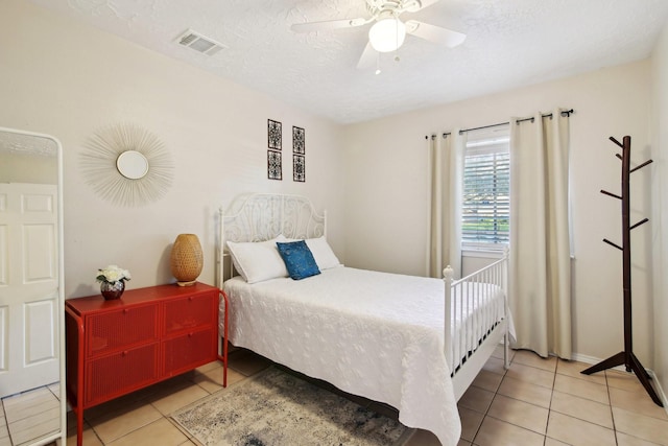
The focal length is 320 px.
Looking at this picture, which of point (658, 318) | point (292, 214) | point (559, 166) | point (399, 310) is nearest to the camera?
point (399, 310)

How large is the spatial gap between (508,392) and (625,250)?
1.37 m

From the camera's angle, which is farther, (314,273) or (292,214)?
(292,214)

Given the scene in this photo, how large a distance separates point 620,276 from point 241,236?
3.31m

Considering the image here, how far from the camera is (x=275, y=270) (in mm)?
2803

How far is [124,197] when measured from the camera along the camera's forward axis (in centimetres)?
229

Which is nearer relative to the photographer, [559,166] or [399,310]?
[399,310]

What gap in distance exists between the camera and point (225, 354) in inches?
94.7

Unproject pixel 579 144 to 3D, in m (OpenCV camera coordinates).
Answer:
(2.15, -0.68, 2.77)

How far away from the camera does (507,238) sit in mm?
3236

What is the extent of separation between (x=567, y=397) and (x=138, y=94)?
380cm

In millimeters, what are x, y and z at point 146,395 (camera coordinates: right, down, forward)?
(-1340, 1232, 2266)

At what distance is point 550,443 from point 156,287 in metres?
2.72

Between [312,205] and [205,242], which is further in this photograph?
[312,205]

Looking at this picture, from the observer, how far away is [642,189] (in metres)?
2.50

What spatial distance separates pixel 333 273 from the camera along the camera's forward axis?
3.14 meters

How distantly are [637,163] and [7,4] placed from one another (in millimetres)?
4444

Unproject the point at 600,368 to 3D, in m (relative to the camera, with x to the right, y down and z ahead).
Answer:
(2.11, 1.15, 2.50)

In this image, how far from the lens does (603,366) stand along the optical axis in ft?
8.17

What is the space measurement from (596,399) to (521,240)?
133cm

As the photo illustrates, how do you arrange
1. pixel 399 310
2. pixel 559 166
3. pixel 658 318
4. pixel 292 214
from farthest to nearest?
pixel 292 214
pixel 559 166
pixel 658 318
pixel 399 310

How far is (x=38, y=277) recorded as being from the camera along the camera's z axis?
1667mm

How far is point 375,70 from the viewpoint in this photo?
2.70m
